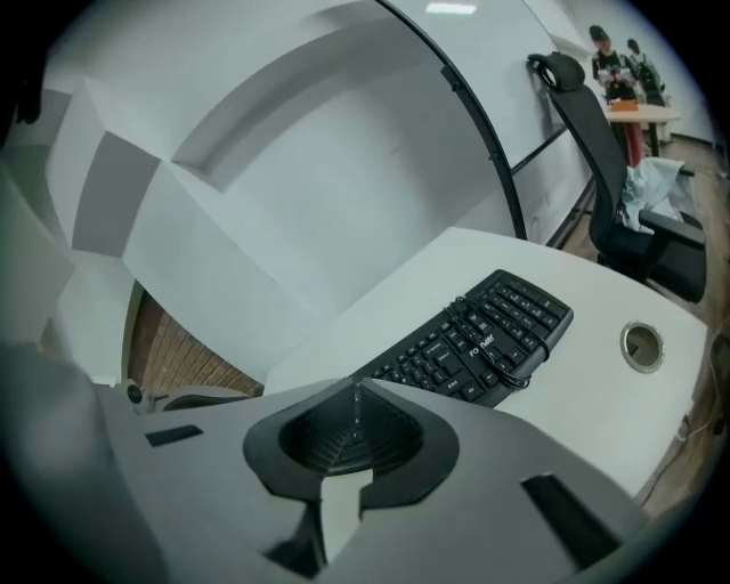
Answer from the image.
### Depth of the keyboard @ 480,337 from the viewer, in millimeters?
198

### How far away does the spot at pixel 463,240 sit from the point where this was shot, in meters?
0.399

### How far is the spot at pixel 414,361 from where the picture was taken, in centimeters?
23.9

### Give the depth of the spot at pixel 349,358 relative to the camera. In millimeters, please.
369

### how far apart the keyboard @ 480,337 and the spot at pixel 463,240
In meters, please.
0.297

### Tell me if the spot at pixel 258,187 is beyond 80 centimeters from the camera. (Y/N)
N.

